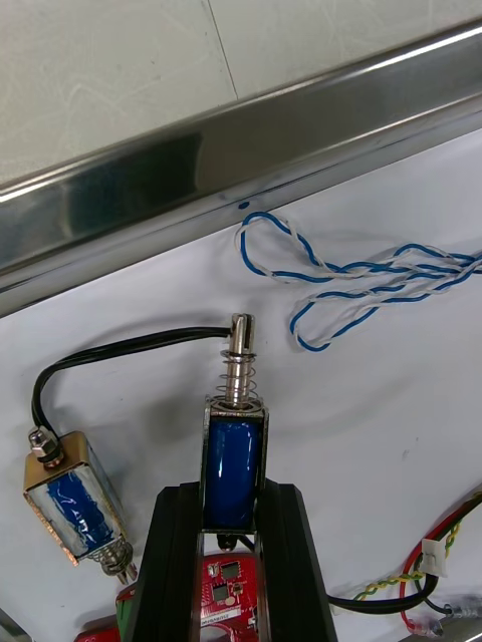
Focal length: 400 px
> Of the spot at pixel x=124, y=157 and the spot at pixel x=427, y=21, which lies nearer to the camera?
The spot at pixel x=124, y=157 is closer.
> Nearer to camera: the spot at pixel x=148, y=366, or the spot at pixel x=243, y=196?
That's the spot at pixel x=243, y=196.
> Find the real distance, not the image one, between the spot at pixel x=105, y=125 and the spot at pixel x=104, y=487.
Estimated: 3.5 inches.
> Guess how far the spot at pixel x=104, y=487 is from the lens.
Maybe 4.1 inches.
